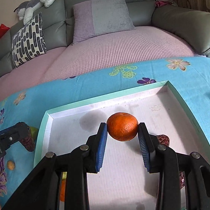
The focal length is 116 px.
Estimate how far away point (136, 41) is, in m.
0.47
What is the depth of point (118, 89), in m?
0.28
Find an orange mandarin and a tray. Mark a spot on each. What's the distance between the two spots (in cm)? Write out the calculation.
Orange mandarin: pixel (122, 129), depth ≈ 11.4 cm
Tray: pixel (44, 123), depth ≈ 21.3 cm
Difference across the image ≈ 17.8 cm
Depth difference = 21.3 − 11.4 = 9.9 cm
Distance = √(difference across the image² + depth difference²) = √(17.8² + 9.9²) = 20.4 cm
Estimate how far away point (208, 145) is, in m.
0.13
